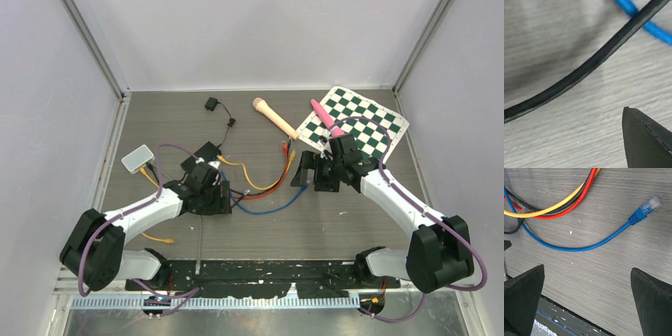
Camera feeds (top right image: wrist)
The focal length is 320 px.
<question>What depth would a depth sensor at the camera report for the spot at [505, 52] (m)? Leave out the unit.</question>
<answer>0.150</answer>
<question>Quick one: depth of the spot at [604, 77] (m)? Leave out the unit.</question>
<answer>0.177</answer>
<question>Now find how far the spot at [589, 120] is from the spot at [624, 74]. (in m) Leave out the unit.</question>
<answer>0.034</answer>
<question>Please tell me the depth of the spot at [624, 74] as seen from the camera. (in m) Leave out the unit.</question>
<answer>0.181</answer>
